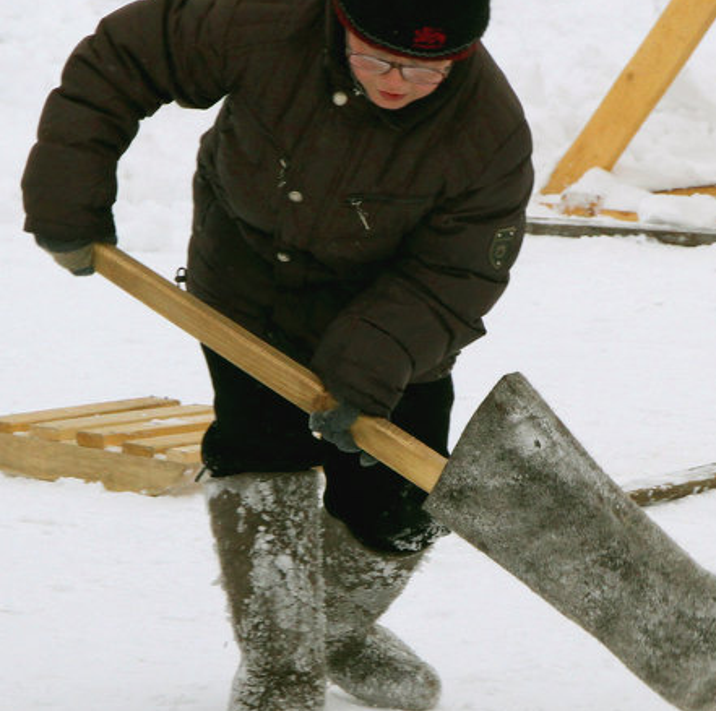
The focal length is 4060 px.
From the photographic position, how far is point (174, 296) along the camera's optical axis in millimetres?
5666

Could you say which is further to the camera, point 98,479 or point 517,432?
point 98,479

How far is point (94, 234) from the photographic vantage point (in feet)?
18.8

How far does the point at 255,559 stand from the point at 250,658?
141 millimetres

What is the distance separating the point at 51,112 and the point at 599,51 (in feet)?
41.1

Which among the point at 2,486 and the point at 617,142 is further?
the point at 617,142

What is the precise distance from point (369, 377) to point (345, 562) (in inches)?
33.5

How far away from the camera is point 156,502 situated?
8498 mm

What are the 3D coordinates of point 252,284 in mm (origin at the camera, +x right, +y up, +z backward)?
(-152, 102, -5845)

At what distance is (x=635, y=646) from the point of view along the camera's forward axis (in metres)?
5.46

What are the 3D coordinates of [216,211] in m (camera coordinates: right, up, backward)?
(-0.21, 0.21, -5.94)

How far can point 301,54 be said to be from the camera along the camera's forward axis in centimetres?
555

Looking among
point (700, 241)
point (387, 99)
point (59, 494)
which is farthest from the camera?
point (700, 241)

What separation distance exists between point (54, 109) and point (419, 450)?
2.34 ft

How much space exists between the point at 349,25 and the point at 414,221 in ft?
1.24

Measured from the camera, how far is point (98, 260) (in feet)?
19.1

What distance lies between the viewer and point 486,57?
5.63 m

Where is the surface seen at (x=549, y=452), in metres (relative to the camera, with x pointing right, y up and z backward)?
(0.26, -0.13, -5.47)

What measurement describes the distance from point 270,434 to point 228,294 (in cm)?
21

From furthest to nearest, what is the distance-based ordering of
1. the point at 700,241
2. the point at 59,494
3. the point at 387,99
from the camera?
the point at 700,241 → the point at 59,494 → the point at 387,99

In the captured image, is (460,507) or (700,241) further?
(700,241)

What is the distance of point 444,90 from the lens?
5505 millimetres

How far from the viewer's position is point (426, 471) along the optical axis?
5.53 meters
